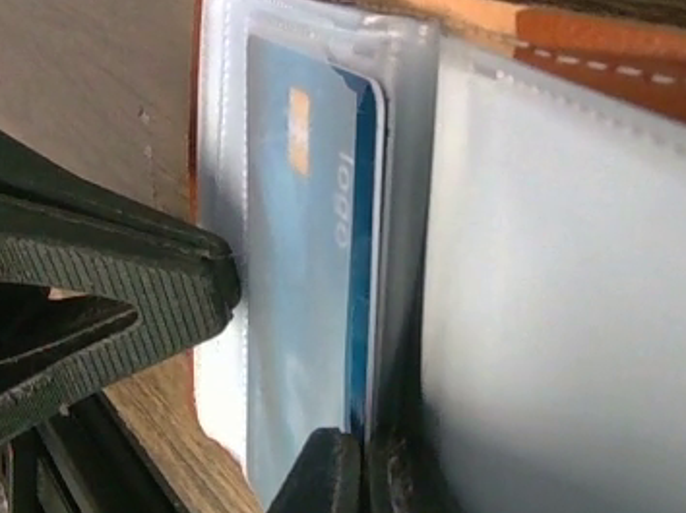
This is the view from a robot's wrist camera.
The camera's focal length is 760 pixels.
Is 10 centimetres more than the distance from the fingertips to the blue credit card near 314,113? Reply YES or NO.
YES.
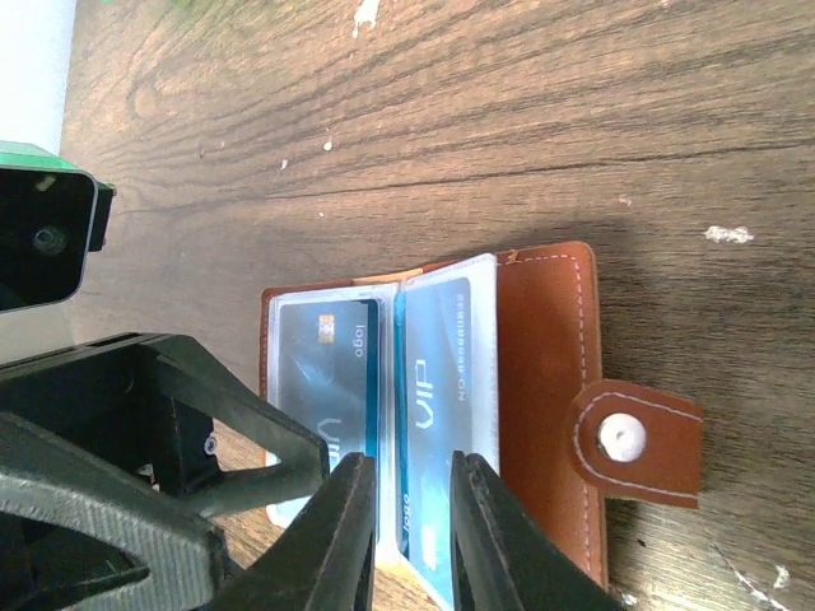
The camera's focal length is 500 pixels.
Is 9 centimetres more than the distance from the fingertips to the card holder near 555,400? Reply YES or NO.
YES.
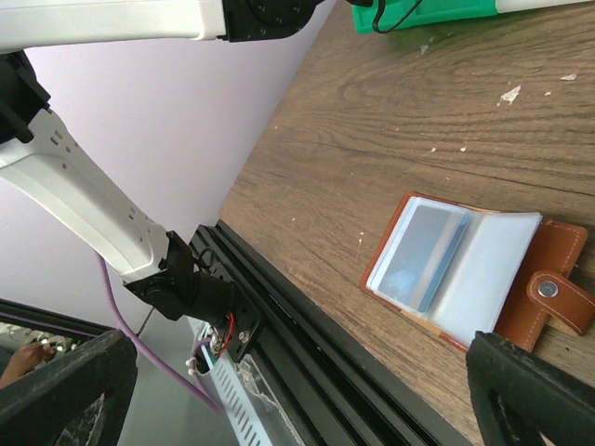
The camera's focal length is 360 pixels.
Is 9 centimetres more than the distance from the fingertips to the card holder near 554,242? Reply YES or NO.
NO.
